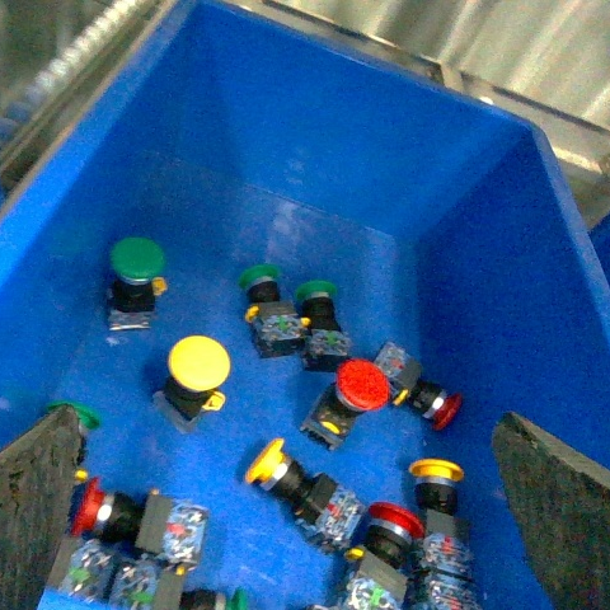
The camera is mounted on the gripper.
How wide is the red button located at (362,385) from the gripper's point of view? Roughly is fine. Answer in a sentence. For the red button located at (362,385), the width is 4 cm.
I'd like to know the distance between the upright yellow button located at (200,364) and the red button located at (362,385). Roughly is fine. Answer in a sentence. The distance of the upright yellow button located at (200,364) from the red button located at (362,385) is about 12 cm.
